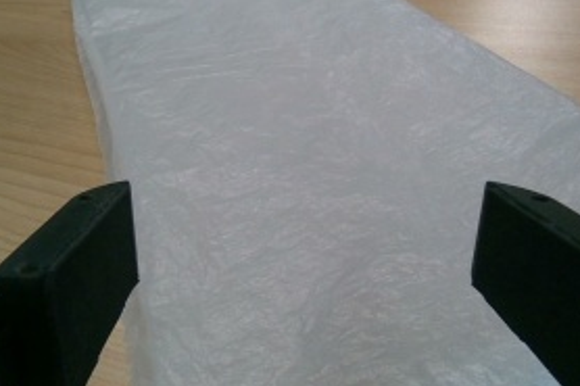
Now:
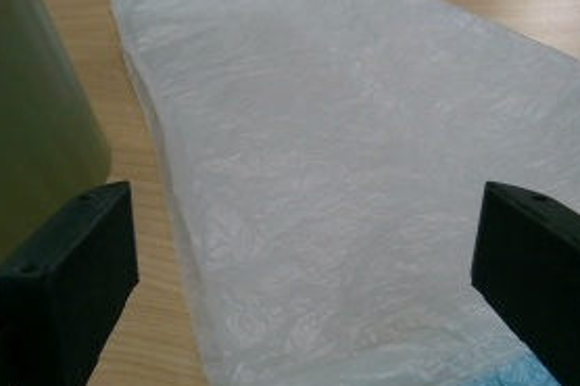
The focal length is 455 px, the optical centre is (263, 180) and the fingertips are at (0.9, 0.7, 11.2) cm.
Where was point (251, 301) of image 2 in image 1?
[198, 346]
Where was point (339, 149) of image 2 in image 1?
[306, 169]
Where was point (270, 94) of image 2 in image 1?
[234, 100]
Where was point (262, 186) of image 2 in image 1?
[218, 207]
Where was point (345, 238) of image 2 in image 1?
[307, 276]
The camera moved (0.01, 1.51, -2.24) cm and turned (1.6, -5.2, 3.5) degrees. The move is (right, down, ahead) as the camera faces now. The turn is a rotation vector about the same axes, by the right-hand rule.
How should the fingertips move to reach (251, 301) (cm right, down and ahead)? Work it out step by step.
Same point in image 1: (198, 346)
Lens distortion: small
Corrected for the turn = (198, 346) rotated by (-1.6, 5.2, -3.5) degrees = (250, 362)
Parallax in y = 362 - 301 = 61 px
Pixels from centre = 362 - 180 = 182 px
Depth = (focal length · move down - pixels from centre · move ahead) / parallax = (455 · 1.51 - 182 · (-2.24)) / 61 = (687.05 - (-407.68)) / 61 = 1094.73 / 61 = 17.9 cm
Right of the camera = (x - centre x) · depth / focal length = (251 - 263) · 17.9 / 455 = -0.5 cm
Down from the camera = (y - centre y) · depth / focal length = (301 - 180) · 17.9 / 455 = 4.8 cm
Offset = (right, down, depth) - fingertips = (-0.5, 4.8, 17.9) - (0.9, 0.7, 11.2) = (-1.4, 4.1, 6.7) cm
Between the fingers? no
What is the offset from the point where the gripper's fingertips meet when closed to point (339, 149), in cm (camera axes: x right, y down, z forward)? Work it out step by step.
Same point in image 1: (306, 169)
Lens distortion: small
Corrected for the turn = (306, 169) rotated by (-1.6, 5.2, -3.5) degrees = (348, 178)
Parallax in y = 178 - 149 = 29 px
Pixels from centre = 178 - 180 = -2 px
Depth = (focal length · move down - pixels from centre · move ahead) / parallax = (455 · 1.51 - (-2) · (-2.24)) / 29 = (687.05 - 4.48) / 29 = 682.57 / 29 = 23.5 cm
Right of the camera = (x - centre x) · depth / focal length = (339 - 263) · 23.5 / 455 = 3.9 cm
Down from the camera = (y - centre y) · depth / focal length = (149 - 180) · 23.5 / 455 = -1.6 cm
Offset = (right, down, depth) - fingertips = (3.9, -1.6, 23.5) - (0.9, 0.7, 11.2) = (3.0, -2.3, 12.3) cm
Between the fingers? no
